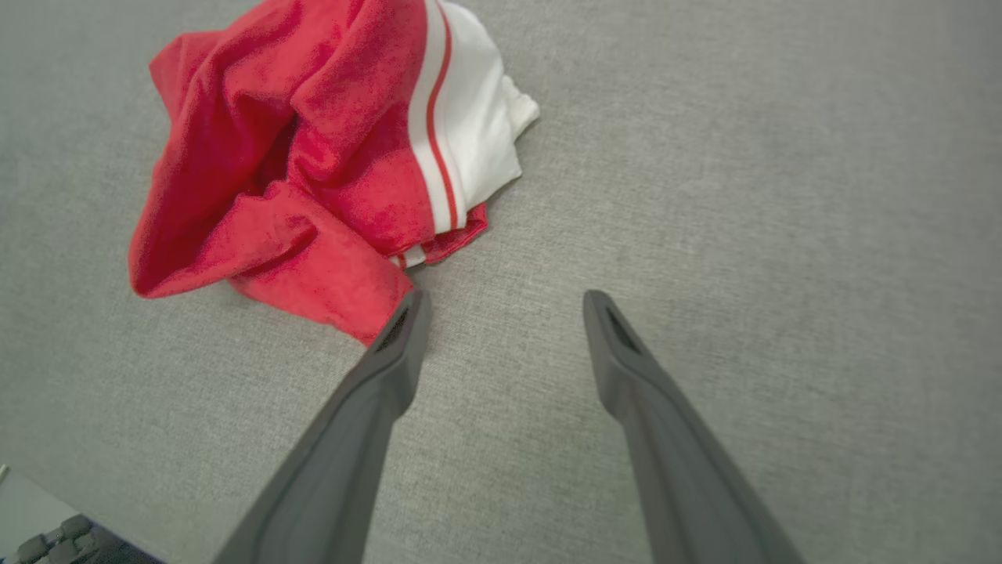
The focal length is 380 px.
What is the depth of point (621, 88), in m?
0.21
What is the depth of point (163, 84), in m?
0.20
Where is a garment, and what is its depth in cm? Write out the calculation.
Pixel: (349, 112)
Edge pixels: (166, 145), (504, 183)
Size in the image = sqrt((504 - 166)**2 + (183 - 145)**2) = 340 px
True size ~ 13.9 cm
Depth = focal length * true size / size in the image = 380 * 13.9 / 340 = 15.5 cm
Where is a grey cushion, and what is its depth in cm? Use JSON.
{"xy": [760, 186], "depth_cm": 18.8}
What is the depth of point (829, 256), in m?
0.17
